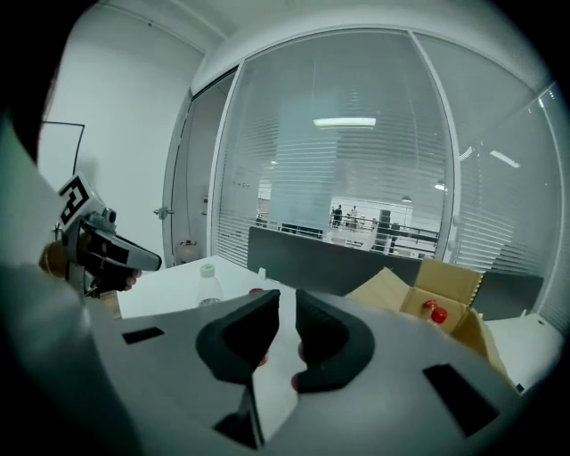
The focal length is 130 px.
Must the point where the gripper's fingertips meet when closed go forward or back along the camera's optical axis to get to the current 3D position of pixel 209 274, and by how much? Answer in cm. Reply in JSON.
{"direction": "forward", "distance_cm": 14.9}

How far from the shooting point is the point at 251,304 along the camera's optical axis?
7.7cm

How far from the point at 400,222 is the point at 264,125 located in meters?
0.83

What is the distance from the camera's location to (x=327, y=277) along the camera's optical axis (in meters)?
0.51

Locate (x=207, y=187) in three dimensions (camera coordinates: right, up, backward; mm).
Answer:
(-1232, 561, -1865)

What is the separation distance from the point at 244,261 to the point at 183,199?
1.59 metres

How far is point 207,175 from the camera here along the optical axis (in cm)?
185.1

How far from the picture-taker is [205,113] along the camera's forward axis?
1.55 meters

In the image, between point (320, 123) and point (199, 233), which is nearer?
point (320, 123)

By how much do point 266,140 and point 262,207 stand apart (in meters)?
0.38

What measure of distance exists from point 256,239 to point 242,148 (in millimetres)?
570

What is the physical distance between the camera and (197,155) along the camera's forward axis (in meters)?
1.66

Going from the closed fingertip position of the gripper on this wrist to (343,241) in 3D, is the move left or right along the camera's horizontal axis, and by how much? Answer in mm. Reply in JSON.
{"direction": "right", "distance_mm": 254}

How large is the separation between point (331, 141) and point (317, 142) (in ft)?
0.22

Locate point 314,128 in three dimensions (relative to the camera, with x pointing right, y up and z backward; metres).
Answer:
(0.134, 0.449, -0.549)

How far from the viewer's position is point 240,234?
2.549ft

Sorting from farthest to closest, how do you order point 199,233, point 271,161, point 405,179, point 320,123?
point 199,233 → point 271,161 → point 320,123 → point 405,179

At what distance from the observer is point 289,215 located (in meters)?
0.66

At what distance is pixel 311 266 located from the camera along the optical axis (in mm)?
534

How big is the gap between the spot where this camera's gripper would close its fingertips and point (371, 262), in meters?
0.46

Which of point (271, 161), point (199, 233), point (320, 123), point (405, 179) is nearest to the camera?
point (405, 179)

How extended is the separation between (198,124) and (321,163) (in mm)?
2162

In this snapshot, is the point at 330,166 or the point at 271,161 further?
the point at 271,161

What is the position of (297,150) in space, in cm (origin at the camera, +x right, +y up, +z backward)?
(5.6, 35.8, -60.3)

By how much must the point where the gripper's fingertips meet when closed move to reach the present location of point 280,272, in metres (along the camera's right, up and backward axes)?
(-0.023, -0.178, -0.496)

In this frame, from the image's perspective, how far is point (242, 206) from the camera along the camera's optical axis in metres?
0.78
